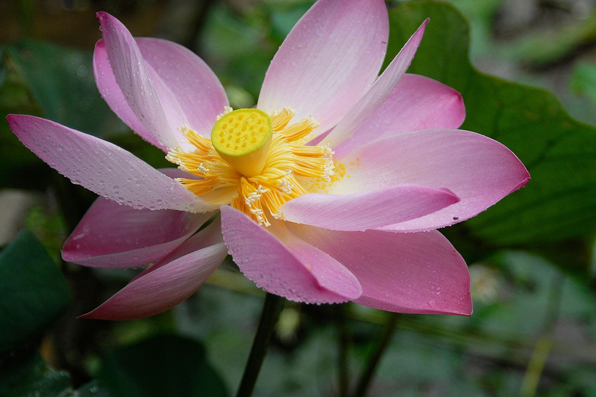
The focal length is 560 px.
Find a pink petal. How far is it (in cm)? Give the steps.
Location: (103, 166)
Edge pixels: (6, 118), (215, 209)
Size in the image = sqrt((215 - 6)^2 + (209 - 118)^2) = 228 px
Physical size ≈ 8.5 cm
Depth = focal length * physical size / size in the image = 560 * 8.5 / 228 = 20.9 cm
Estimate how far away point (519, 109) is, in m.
0.283
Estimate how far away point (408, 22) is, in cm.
31.0
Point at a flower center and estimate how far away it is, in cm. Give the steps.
Location: (254, 161)
Edge pixels: (165, 158), (331, 159)
Size in the image = sqrt((331 - 165)^2 + (159 - 158)^2) = 166 px
Physical size ≈ 7.6 cm
Depth = focal length * physical size / size in the image = 560 * 7.6 / 166 = 25.6 cm
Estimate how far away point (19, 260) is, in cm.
24.9
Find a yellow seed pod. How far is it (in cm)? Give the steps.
Location: (244, 139)
Edge pixels: (238, 109), (249, 177)
Size in the image = sqrt((249 - 238)^2 + (177 - 109)^2) = 69 px
Physical size ≈ 3.0 cm
Depth = focal length * physical size / size in the image = 560 * 3.0 / 69 = 24.3 cm
